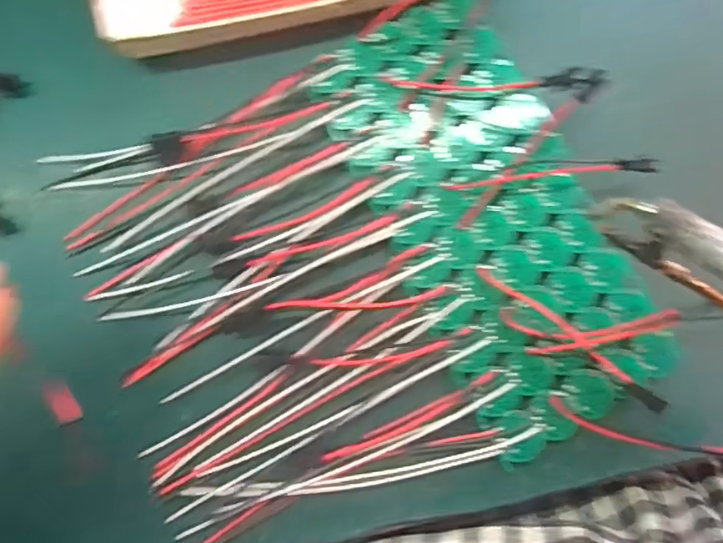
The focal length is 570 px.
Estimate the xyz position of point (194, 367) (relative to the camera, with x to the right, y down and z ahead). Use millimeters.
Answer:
(-75, 43, 289)

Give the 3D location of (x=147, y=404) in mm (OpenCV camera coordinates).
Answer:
(-95, 59, 289)

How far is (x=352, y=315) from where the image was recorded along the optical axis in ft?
0.90

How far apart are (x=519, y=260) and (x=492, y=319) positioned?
3.1cm

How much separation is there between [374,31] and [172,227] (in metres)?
0.14

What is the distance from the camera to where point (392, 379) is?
0.27 meters

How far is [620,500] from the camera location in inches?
10.92

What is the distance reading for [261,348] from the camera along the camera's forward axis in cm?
27.6

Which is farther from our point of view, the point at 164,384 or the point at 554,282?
the point at 164,384

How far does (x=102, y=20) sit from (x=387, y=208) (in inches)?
6.41

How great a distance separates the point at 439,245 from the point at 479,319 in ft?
0.13

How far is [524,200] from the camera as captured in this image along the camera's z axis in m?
0.27

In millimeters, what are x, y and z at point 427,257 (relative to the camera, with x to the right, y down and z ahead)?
(33, -7, 271)

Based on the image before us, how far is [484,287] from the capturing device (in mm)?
266

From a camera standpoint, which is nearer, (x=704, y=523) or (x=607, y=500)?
(x=704, y=523)

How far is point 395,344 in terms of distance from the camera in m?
0.27

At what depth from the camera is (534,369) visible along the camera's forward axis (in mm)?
260

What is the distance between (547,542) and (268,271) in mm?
176

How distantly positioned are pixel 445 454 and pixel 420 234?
0.10 metres

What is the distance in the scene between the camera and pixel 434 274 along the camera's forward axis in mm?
270
